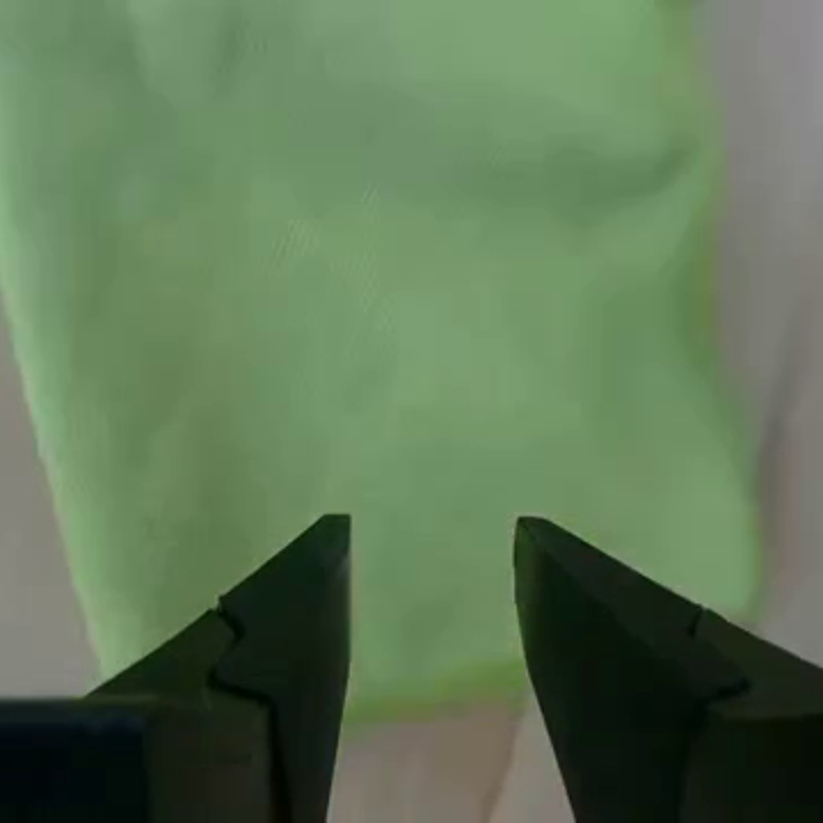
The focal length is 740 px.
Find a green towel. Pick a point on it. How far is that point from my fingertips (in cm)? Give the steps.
Where the fingertips would meet: at (436, 548), depth ~ 11.0 cm
Green towel: at (348, 204), depth ~ 14.8 cm
Forward = object depth - fingertip depth = 14.8 - 11.0 = 3.8 cm
Right of the fingertips ~ -1.4 cm
Down from the fingertips ~ -6.2 cm
Distance = sqrt(forward**2 + right**2 + down**2) = sqrt(3.8**2 + (-1.4)**2 + (-6.2)**2) = 7.4 cm
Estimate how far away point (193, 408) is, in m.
0.148
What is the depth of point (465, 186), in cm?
15.2
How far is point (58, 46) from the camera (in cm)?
13.6
